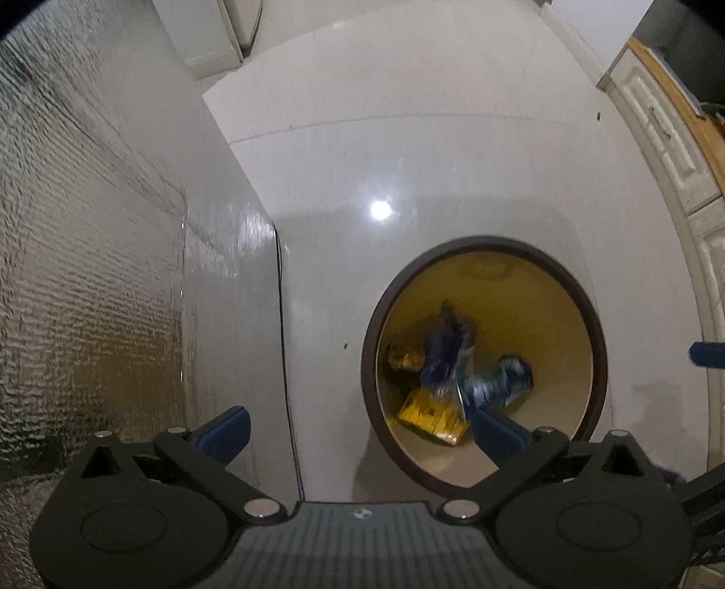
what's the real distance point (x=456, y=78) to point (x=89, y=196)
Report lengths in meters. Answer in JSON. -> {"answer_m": 0.849}
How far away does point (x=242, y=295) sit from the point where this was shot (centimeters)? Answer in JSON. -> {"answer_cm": 31.8}
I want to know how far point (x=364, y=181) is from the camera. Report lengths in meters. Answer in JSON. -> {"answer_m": 0.587}
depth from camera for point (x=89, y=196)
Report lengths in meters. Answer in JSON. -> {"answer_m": 0.099}
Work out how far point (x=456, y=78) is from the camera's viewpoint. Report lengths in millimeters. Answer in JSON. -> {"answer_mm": 635}
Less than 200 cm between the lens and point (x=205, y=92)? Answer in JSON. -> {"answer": true}
